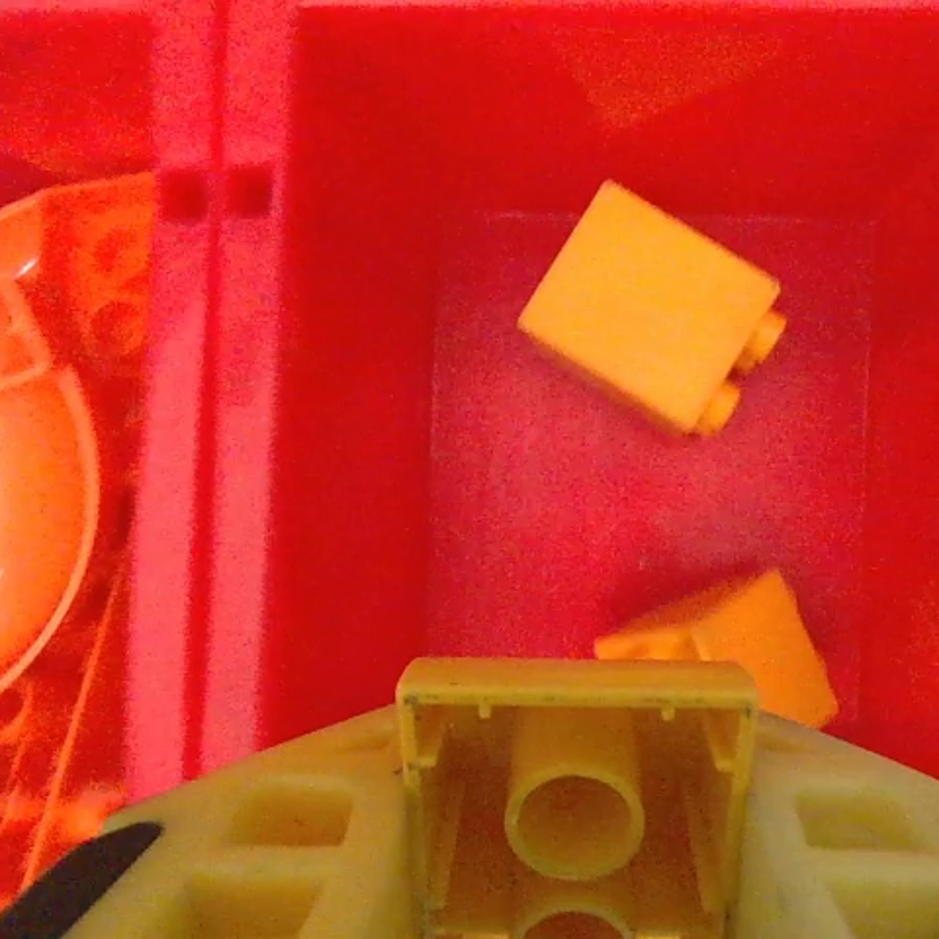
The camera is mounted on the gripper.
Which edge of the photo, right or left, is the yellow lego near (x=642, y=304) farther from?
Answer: left
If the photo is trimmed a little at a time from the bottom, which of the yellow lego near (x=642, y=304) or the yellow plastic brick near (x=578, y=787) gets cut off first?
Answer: the yellow plastic brick
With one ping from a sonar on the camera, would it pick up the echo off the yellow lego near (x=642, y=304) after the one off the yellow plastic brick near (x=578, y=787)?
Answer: yes
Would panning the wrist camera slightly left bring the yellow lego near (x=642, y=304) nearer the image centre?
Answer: no
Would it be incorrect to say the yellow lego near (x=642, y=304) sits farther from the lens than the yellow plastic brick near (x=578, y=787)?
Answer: no
